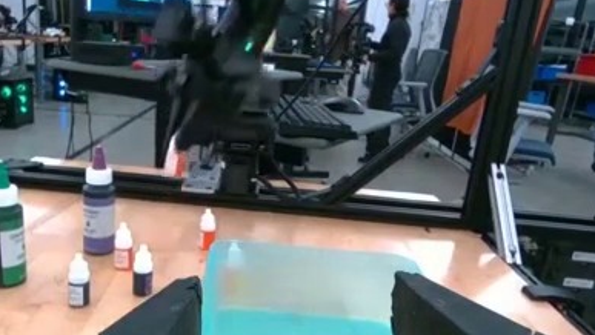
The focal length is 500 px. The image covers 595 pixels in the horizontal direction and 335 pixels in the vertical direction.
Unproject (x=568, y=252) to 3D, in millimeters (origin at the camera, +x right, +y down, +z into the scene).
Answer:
(438, 141, 848)

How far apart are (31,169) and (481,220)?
0.729 m

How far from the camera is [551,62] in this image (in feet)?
15.128

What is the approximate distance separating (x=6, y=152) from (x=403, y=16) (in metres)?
3.032

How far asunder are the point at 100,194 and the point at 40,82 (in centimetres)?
479.4

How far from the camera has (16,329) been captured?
396 mm

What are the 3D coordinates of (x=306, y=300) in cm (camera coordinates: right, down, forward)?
(0.8, 13.2, 49.0)

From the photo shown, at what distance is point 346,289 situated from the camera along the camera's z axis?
488 mm

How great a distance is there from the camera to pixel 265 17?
1.722 feet

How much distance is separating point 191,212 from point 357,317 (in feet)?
1.119

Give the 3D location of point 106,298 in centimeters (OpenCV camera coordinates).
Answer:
(-18.7, 12.9, 46.5)

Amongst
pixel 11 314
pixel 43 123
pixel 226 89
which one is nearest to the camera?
pixel 11 314

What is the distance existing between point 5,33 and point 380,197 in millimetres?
3950

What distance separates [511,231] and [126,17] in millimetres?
1147

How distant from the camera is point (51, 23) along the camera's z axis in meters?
4.418

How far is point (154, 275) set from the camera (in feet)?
1.747

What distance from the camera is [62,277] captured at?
1.620 feet

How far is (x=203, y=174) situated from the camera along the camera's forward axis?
2.647 ft

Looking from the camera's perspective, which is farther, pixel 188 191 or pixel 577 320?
pixel 188 191

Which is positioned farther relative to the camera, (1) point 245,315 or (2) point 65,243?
(2) point 65,243

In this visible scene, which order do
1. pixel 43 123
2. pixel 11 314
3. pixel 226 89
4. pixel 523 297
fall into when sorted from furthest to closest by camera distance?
pixel 43 123 → pixel 523 297 → pixel 226 89 → pixel 11 314

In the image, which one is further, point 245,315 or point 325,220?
point 325,220

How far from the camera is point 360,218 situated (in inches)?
32.19
